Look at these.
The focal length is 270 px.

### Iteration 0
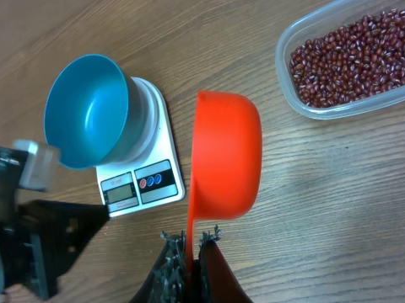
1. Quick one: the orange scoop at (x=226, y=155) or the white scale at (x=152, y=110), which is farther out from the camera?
white scale

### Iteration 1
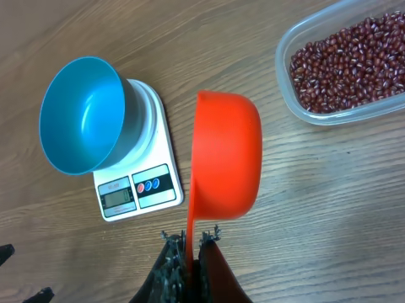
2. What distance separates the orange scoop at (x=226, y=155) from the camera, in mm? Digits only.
90

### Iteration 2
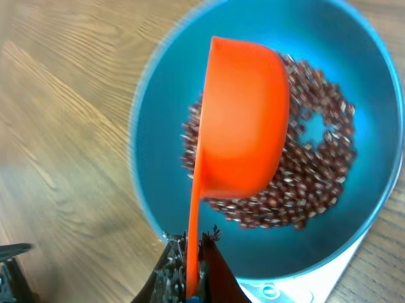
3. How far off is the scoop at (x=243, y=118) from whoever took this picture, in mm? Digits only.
95
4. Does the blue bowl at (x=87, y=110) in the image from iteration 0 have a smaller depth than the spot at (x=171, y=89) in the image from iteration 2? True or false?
false
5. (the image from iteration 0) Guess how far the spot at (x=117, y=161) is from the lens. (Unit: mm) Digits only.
412
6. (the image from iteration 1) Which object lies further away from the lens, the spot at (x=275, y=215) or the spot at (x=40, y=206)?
spot at (x=40, y=206)
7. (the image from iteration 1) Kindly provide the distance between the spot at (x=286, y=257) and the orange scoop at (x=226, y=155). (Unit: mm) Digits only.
297
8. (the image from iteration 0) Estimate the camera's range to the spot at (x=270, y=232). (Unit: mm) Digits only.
356
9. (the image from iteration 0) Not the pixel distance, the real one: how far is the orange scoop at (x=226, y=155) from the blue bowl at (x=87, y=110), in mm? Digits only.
422
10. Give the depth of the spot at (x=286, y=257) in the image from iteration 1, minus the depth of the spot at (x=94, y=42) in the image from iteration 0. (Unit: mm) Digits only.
-201
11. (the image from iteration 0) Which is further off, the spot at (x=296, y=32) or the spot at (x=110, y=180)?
spot at (x=110, y=180)
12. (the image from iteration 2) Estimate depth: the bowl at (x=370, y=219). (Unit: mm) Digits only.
112
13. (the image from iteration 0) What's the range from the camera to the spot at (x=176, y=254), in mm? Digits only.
76
